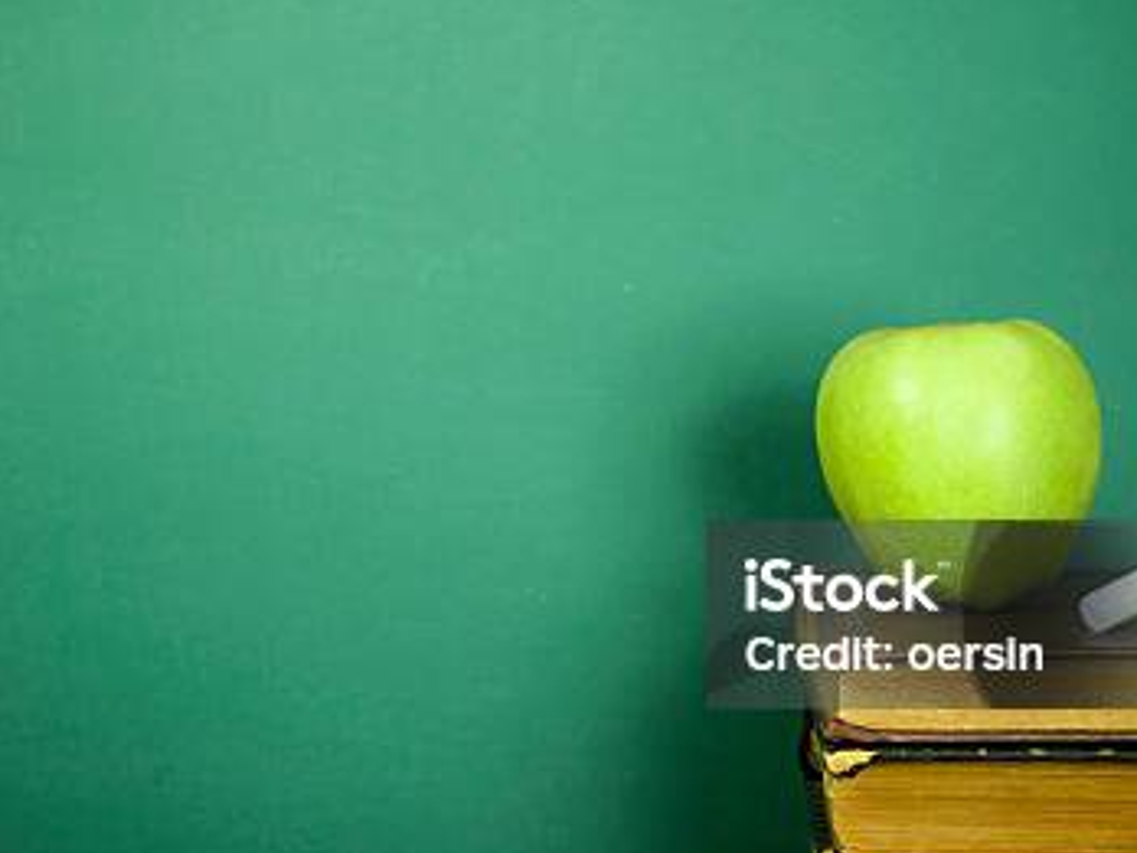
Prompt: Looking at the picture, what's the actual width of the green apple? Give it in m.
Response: 0.078 m

